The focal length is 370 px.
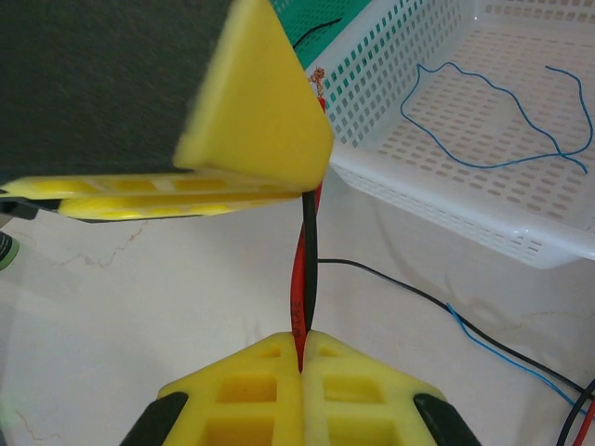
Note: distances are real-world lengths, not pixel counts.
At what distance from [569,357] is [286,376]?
25.5 centimetres

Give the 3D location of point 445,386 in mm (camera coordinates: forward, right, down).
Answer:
(250, 103, 112)

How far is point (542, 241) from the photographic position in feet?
0.607

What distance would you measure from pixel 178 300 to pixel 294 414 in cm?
31.4

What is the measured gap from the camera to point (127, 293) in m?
0.372

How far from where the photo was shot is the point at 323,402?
62 mm

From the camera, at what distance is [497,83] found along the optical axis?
1.234ft

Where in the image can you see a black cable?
(306, 269)

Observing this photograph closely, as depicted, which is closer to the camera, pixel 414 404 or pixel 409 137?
pixel 414 404

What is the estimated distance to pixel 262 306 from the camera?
0.321 meters

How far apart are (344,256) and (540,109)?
23.5 centimetres

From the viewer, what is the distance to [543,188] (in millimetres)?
301

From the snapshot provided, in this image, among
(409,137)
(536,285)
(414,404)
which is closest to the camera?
(414,404)

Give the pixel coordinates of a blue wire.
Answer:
(493, 122)

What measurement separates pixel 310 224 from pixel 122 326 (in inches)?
13.00

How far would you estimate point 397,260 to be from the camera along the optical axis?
0.309m

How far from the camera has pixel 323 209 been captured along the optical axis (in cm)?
35.8

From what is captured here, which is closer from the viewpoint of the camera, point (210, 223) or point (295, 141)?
point (295, 141)

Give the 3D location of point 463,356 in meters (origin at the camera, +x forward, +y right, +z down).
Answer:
(0.256, 0.119, 0.094)
